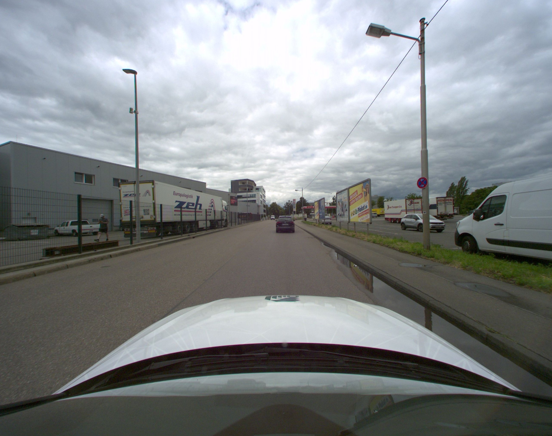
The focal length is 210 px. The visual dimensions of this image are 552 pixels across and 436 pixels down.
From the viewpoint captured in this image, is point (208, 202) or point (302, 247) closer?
point (302, 247)

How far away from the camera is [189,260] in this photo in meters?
7.39

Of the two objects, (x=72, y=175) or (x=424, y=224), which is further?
(x=72, y=175)

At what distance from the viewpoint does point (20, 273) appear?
18.0ft

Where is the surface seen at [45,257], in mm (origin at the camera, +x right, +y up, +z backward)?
(-8151, -1375, -7503)

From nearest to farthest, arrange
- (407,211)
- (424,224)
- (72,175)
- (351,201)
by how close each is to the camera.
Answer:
1. (351,201)
2. (424,224)
3. (72,175)
4. (407,211)

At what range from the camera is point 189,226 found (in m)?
19.2

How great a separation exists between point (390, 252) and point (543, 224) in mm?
3686

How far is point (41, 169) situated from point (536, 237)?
38.5m

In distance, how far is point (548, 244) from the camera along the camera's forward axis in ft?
16.6

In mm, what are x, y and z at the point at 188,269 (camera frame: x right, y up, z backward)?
(-2591, -1507, -6248)

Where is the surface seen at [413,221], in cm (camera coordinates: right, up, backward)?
(1246, -28, -1859)

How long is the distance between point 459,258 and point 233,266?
21.5ft

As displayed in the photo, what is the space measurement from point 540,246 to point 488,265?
69.5 inches

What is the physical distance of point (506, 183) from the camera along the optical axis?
20.3 feet

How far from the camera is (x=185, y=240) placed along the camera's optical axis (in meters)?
14.3

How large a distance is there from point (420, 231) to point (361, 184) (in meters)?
8.12

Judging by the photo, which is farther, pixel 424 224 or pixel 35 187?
pixel 35 187

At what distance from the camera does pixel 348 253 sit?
792 centimetres

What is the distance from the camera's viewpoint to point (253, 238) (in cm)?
1491

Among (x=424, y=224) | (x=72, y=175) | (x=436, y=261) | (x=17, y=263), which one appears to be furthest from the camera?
(x=72, y=175)

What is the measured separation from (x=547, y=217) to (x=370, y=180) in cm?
776

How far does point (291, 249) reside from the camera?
31.2 feet
